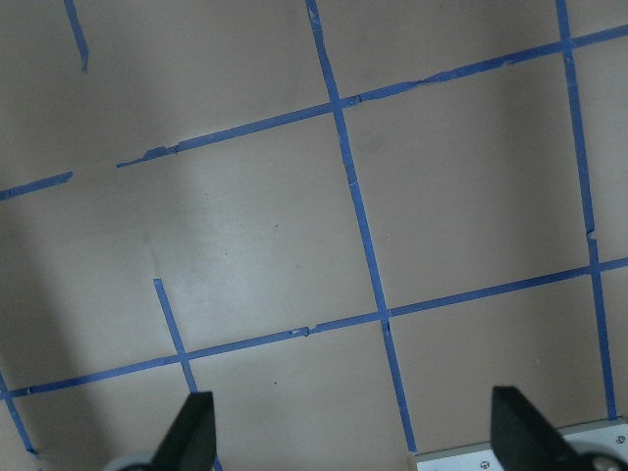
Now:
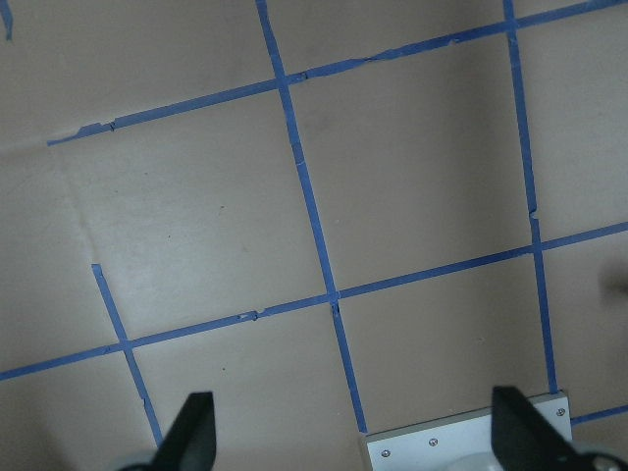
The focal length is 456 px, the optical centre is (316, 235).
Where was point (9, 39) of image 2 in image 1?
[84, 71]
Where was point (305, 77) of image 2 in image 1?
[359, 100]
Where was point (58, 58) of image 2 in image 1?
[128, 87]
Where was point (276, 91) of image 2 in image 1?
[330, 114]
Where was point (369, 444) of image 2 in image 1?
[419, 464]
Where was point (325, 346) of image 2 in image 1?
[375, 364]
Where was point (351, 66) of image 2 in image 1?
[404, 88]
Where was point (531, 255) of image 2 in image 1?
[588, 276]
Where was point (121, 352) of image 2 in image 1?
[178, 364]
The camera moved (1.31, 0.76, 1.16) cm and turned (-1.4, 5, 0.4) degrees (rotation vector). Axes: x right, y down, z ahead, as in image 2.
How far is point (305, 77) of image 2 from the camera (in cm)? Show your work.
In image 1: (359, 100)
Lens distortion: small
Corrected for the turn = (359, 100) rotated by (1.4, -5, -0.4) degrees = (318, 88)
Parallax in x = 318 - 305 = 13 px
Pixels from centre = 318 - 316 = 2 px
Depth = (focal length × move right - pixels from centre × move ahead) / parallax = (456 × 1.31 - 2 × 1.16) / 13 = (597.36 - 2.32) / 13 = 595.04 / 13 = 45.8 cm
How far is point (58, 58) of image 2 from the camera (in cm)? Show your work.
In image 1: (128, 87)
Lens distortion: small
Corrected for the turn = (128, 87) rotated by (1.4, -5, -0.4) degrees = (77, 70)
Parallax in x = 77 - 58 = 19 px
Pixels from centre = 77 - 316 = -239 px
Depth = (focal length × move right - pixels from centre × move ahead) / parallax = (456 × 1.31 - (-239) × 1.16) / 19 = (597.36 - (-277.24)) / 19 = 874.6 / 19 = 46.0 cm
